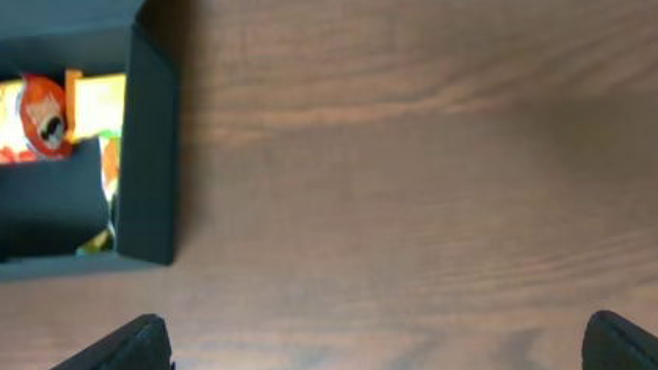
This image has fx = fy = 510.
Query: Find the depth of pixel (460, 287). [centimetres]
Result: 38.5 cm
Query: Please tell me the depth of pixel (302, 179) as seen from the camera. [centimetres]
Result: 42.9 cm
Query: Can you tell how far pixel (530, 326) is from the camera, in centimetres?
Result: 37.0 cm
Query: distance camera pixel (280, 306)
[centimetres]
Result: 40.4 cm
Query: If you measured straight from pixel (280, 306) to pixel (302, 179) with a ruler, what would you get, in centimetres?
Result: 10.3 cm
